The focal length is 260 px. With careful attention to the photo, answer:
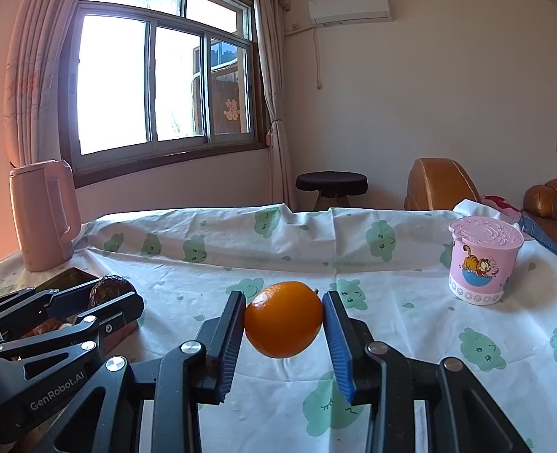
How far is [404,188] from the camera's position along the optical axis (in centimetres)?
219.1

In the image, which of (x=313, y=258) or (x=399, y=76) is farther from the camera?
(x=399, y=76)

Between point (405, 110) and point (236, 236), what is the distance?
7.358 ft

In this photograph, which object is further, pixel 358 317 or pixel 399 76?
pixel 399 76

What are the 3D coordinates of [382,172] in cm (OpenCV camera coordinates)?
(97.1, -50.5, 224.7)

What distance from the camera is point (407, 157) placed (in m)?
2.095

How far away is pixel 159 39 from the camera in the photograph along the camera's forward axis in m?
1.270

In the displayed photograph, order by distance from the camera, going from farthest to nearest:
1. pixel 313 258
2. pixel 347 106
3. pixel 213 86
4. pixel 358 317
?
1. pixel 347 106
2. pixel 213 86
3. pixel 313 258
4. pixel 358 317

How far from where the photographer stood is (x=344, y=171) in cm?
241.0

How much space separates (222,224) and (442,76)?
7.890 feet

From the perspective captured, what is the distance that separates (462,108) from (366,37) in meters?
1.104

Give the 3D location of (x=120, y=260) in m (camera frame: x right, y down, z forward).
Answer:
(-0.279, 0.059, 0.393)

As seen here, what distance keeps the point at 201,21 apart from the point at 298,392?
238.3 cm

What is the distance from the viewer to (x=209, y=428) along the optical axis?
0.455 ft

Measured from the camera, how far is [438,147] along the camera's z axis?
192.5 cm

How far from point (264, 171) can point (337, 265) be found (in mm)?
2117

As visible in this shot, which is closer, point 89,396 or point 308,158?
point 89,396

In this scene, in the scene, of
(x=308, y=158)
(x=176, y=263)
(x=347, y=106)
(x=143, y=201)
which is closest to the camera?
(x=176, y=263)

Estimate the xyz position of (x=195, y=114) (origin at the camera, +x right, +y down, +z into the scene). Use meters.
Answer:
(-0.621, -0.838, 1.749)

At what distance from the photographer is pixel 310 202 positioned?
2.397 metres

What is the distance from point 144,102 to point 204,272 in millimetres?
1464

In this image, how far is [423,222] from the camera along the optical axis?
356 millimetres

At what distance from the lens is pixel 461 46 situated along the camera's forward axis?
1.459 metres
